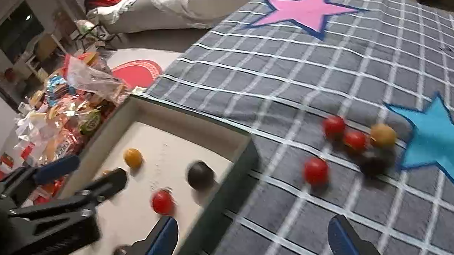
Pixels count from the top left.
the red tomato at 314,169 - width (cm):
2.0
